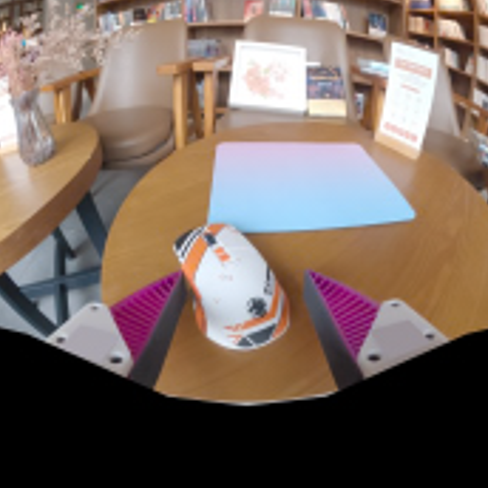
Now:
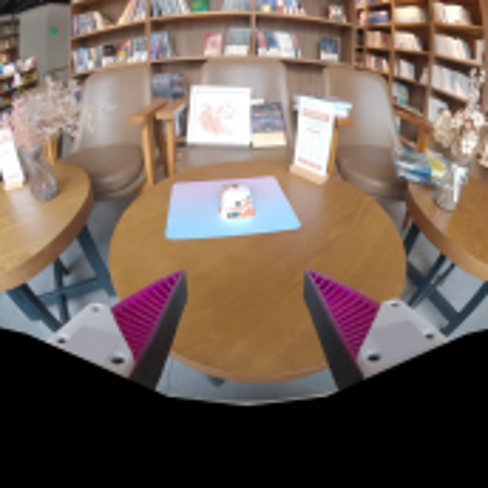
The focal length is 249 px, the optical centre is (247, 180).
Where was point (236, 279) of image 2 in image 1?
hidden
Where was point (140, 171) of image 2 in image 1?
[169, 135]
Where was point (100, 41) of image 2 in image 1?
[129, 5]
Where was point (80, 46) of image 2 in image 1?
[107, 12]
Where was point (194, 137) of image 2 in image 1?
[237, 98]
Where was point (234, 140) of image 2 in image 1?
[285, 105]
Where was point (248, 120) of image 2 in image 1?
[303, 83]
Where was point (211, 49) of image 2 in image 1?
[252, 15]
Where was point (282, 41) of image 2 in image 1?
[329, 11]
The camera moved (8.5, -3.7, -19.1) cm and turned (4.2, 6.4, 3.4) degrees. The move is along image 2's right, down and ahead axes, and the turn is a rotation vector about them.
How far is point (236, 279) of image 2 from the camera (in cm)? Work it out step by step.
Match in image 1: hidden, so can't triangulate
Estimated depth ≈ 36.8 cm
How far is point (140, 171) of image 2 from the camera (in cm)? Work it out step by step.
Match in image 1: (169, 135)
Lens distortion: too large to triangulate
Estimated depth ≈ 97.7 cm
